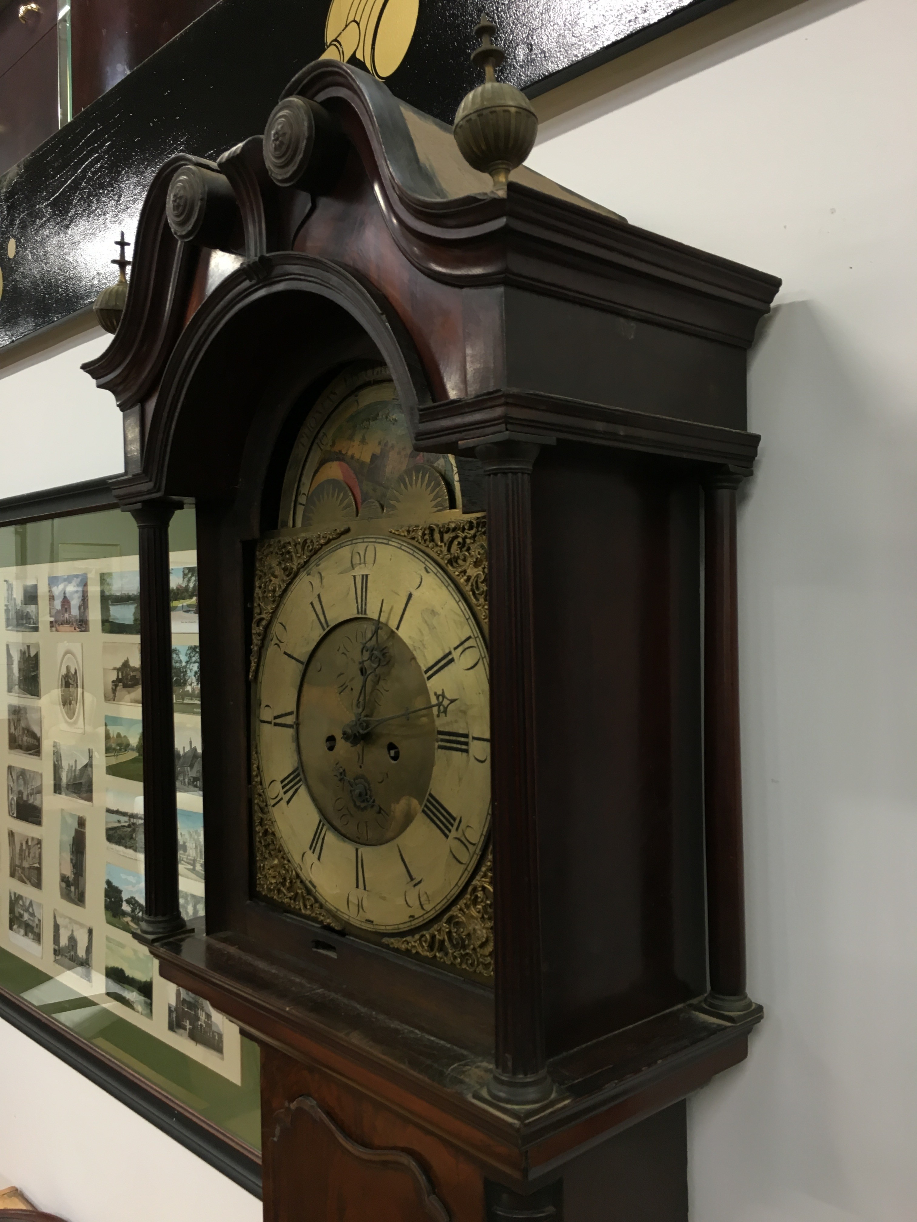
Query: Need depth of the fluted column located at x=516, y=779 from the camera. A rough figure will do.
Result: Around 36 inches.
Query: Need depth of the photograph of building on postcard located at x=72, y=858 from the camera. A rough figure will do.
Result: Around 77 inches.
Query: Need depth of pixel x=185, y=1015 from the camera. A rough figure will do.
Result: Around 67 inches.
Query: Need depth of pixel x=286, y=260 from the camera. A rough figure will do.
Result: Around 41 inches.
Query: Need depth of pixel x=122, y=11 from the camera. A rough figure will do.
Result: Around 73 inches.
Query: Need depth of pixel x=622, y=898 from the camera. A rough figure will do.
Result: Around 40 inches.
